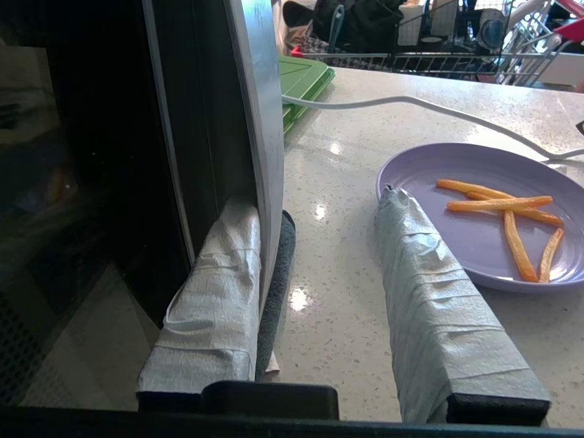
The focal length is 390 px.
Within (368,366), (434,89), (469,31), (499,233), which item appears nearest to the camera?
(368,366)

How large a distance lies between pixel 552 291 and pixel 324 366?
16.8 cm

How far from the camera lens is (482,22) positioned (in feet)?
3.007

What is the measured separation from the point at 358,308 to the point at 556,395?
0.417ft

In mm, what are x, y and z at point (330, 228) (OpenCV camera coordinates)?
(33, 8, 343)

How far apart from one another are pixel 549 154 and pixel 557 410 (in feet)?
1.055

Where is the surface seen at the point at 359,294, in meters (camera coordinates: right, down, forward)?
(0.049, 0.055, 0.286)

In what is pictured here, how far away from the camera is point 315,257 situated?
31.6cm

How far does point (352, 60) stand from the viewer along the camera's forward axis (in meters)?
1.018

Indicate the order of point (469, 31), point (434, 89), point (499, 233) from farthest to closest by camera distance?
point (469, 31) > point (434, 89) > point (499, 233)

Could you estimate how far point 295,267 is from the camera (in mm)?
308

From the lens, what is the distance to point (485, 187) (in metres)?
0.391

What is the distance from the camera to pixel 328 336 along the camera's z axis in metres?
0.257

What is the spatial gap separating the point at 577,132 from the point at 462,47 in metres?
0.565

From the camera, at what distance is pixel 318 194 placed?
37.8 centimetres

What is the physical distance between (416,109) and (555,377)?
15.04 inches

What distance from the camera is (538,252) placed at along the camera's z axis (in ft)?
1.061

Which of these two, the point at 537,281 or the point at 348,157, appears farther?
the point at 348,157

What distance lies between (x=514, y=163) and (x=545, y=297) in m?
0.159

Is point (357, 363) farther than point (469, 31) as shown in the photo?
No

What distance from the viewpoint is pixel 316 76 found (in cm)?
55.2

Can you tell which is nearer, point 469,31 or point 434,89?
point 434,89

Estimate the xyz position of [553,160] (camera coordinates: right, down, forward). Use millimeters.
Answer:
(300, -67, 452)
